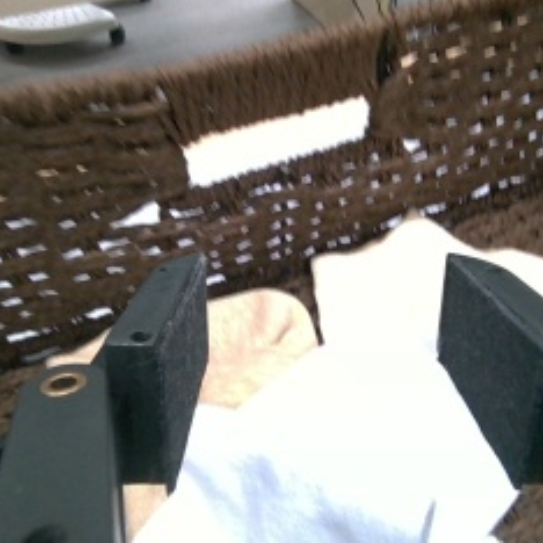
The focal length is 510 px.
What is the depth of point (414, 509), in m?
0.119
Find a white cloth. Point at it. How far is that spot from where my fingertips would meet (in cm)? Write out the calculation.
Where the fingertips would meet: pixel (315, 298), depth: about 11.4 cm
White cloth: pixel (349, 458), depth: about 13.9 cm
Ahead = object depth - fingertip depth = 13.9 - 11.4 = 2.5 cm
Right of the fingertips: about 1.2 cm
Down from the fingertips: about 4.6 cm
Total distance = sqrt(ahead^2 + right^2 + down^2) = sqrt(2.5^2 + 1.2^2 + 4.6^2) = 5.4 cm
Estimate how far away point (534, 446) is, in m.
0.074
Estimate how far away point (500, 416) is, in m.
0.082
